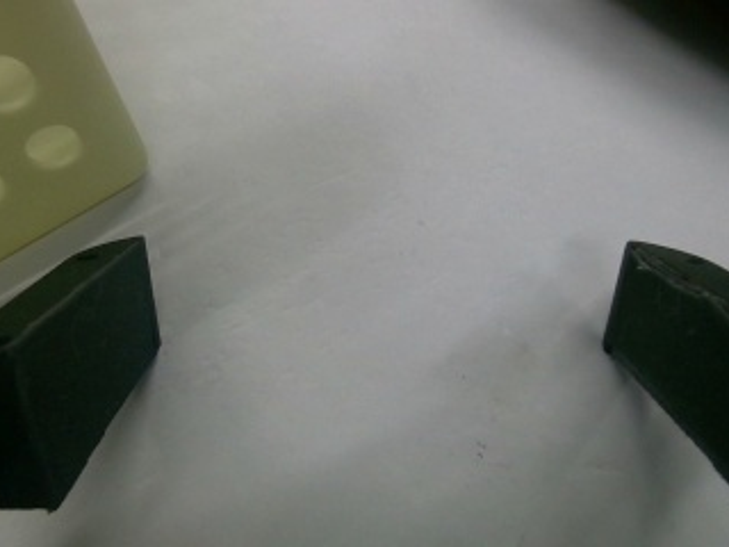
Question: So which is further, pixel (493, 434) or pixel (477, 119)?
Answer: pixel (477, 119)

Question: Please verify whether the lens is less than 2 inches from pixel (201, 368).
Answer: no

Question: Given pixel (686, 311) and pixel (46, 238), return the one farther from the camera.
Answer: pixel (46, 238)

